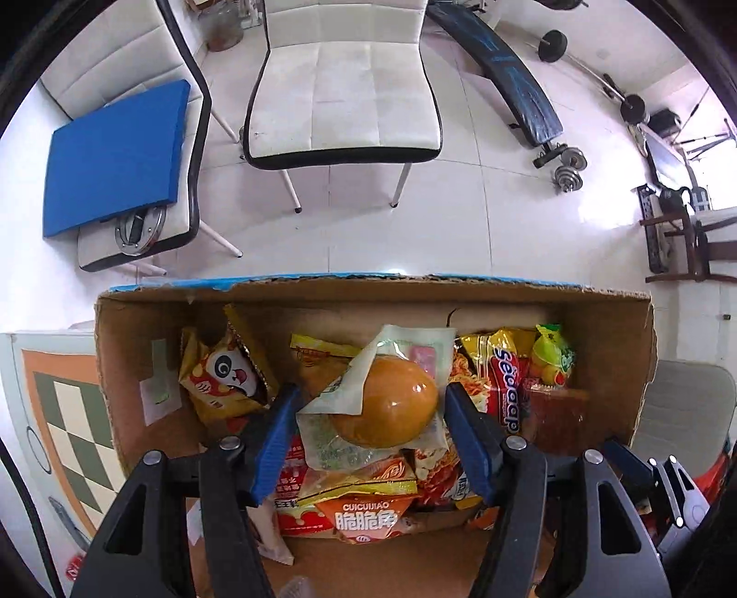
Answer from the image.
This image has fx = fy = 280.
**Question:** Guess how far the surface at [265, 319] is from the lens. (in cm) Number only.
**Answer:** 19.3

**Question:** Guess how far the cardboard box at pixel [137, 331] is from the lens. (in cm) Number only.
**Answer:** 12.1

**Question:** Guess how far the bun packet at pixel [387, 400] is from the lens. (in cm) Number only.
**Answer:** 10.3

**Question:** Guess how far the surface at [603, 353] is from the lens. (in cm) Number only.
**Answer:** 16.6

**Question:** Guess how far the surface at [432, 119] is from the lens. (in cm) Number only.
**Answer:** 49.5

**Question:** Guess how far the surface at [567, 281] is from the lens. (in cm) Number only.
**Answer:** 100.3

